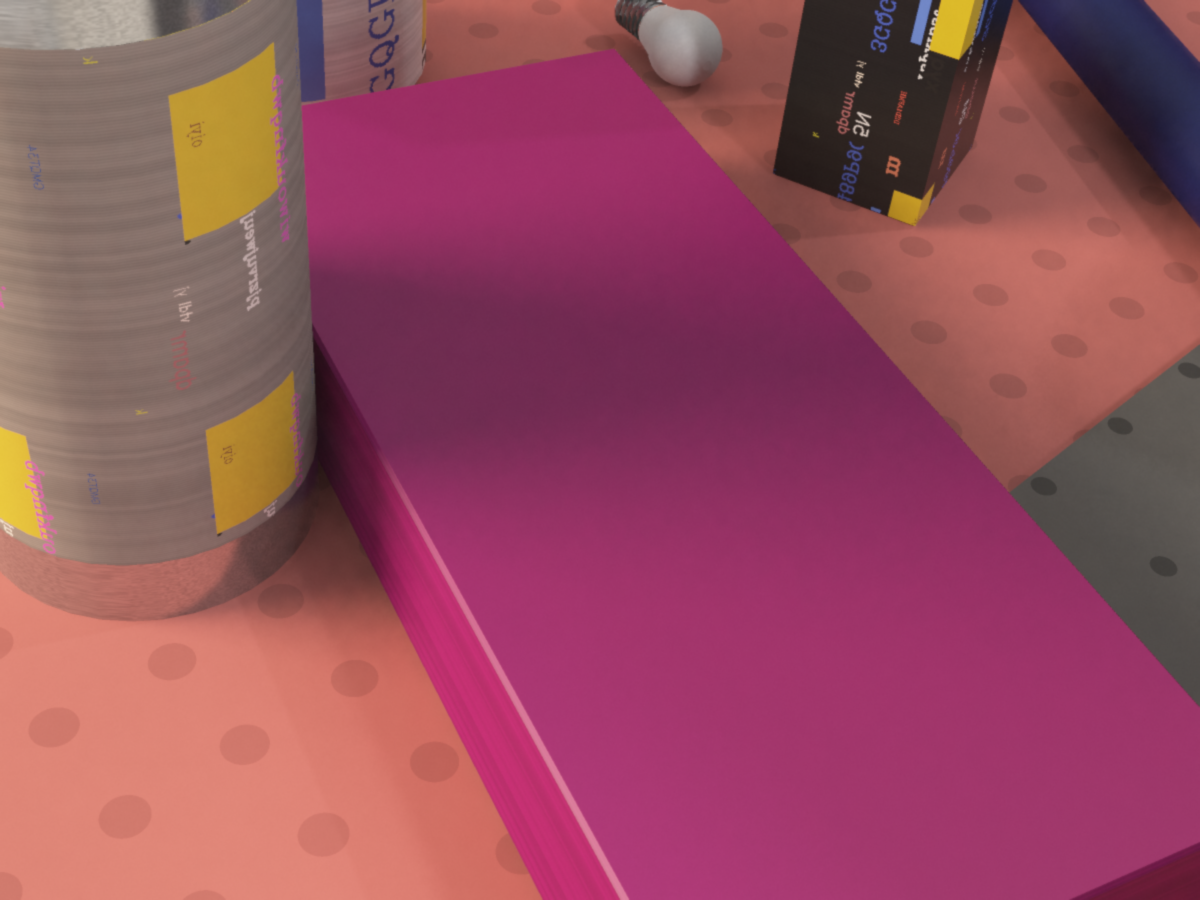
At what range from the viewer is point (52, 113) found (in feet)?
0.738

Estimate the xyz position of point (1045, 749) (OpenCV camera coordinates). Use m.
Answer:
(0.067, 0.045, 0.252)

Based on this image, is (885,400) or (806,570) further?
(885,400)

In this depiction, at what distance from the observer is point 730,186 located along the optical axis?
0.352m

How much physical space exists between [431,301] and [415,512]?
55 millimetres

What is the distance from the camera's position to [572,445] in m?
0.291

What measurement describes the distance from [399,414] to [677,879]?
10.2cm

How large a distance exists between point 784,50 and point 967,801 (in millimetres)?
271

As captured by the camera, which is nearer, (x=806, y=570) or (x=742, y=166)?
(x=806, y=570)

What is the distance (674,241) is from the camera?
336 millimetres

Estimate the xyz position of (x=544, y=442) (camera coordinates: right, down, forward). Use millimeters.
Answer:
(-10, -1, 291)

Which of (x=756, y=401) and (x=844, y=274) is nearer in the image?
(x=756, y=401)

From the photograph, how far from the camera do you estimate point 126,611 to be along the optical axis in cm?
29.6

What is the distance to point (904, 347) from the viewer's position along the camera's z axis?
372 mm

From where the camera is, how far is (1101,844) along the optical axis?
0.240 metres

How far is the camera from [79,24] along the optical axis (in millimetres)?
217

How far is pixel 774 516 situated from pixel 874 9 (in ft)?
0.486
